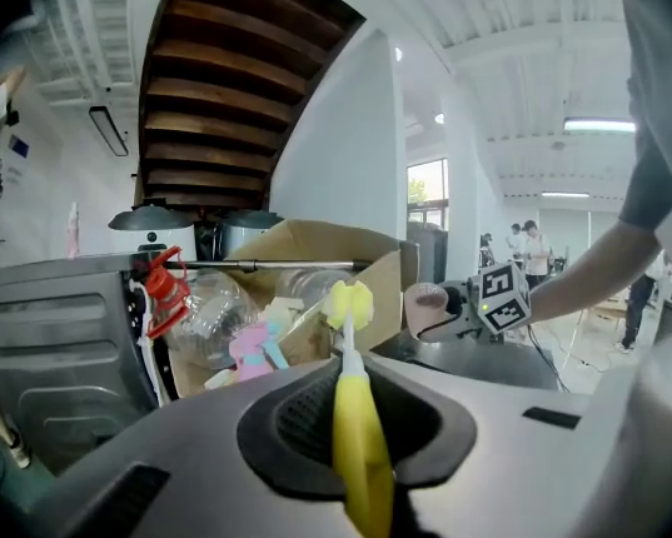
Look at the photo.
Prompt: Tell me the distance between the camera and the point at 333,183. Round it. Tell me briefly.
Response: Maybe 122 cm.

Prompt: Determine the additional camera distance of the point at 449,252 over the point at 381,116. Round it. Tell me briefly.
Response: About 55 cm further away.

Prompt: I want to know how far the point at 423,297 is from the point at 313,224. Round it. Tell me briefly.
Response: Looks like 51 cm.

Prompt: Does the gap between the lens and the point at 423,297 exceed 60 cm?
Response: No.

